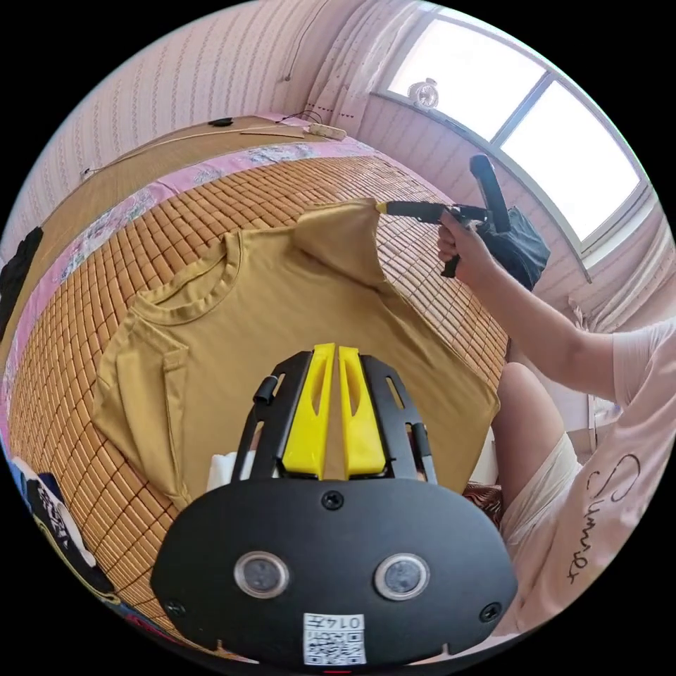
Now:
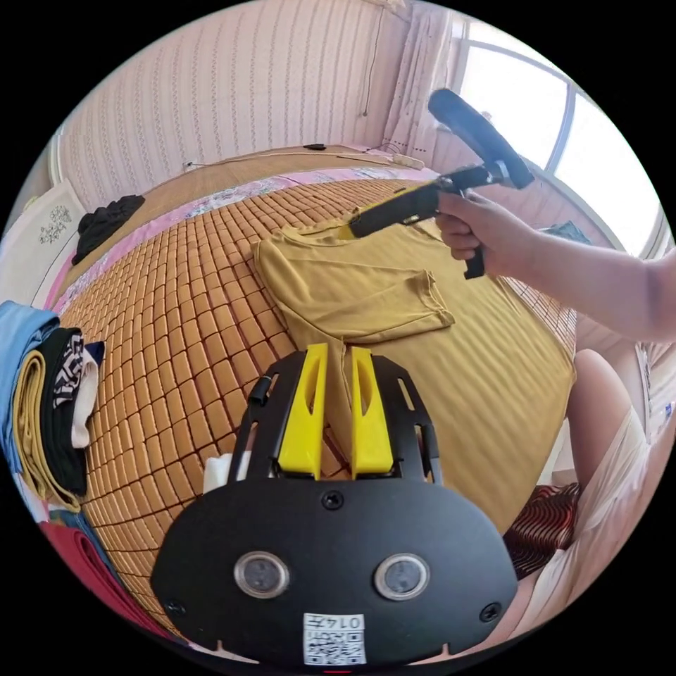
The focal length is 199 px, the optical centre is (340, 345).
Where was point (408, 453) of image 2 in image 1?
on the gripper
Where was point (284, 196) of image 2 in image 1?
[149, 224]
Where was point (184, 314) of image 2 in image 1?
[86, 449]
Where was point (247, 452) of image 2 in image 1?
on the gripper
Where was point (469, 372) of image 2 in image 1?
hidden
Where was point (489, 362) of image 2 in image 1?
hidden
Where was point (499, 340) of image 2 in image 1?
hidden
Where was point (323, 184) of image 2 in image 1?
[201, 188]
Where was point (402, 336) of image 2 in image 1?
hidden
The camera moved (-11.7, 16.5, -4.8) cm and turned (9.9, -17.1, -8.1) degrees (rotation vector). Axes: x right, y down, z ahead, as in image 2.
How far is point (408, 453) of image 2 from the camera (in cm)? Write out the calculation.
Match in image 1: it moves with the camera, so can't triangulate
Depth by eye ≈ 6.3 cm
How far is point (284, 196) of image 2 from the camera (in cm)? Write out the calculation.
Match in image 1: (149, 224)
Lens distortion: too large to triangulate
Depth by eye ≈ 44.7 cm
